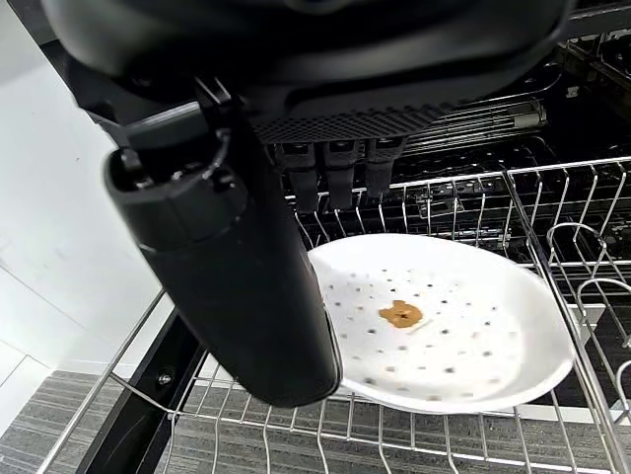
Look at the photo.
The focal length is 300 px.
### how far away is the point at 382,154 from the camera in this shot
0.138 m

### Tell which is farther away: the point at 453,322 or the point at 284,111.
the point at 453,322

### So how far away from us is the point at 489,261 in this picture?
0.254 m

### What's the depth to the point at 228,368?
0.078 m

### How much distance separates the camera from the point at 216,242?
0.057 m

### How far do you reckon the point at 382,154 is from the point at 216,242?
0.104 m

